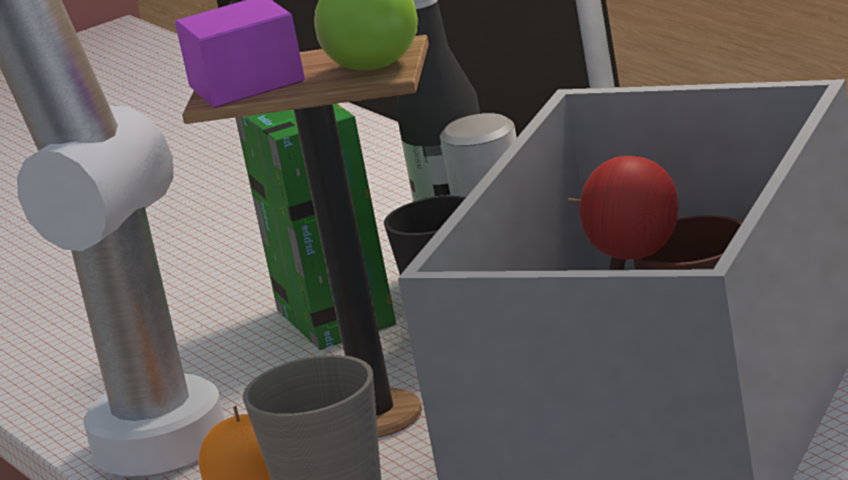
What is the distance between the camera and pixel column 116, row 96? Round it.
about 2.6 m

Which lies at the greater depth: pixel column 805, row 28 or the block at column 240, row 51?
pixel column 805, row 28

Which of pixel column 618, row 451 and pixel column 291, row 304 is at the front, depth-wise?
pixel column 618, row 451

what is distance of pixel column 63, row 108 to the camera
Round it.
about 1.7 m

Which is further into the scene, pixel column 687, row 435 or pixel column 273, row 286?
pixel column 273, row 286

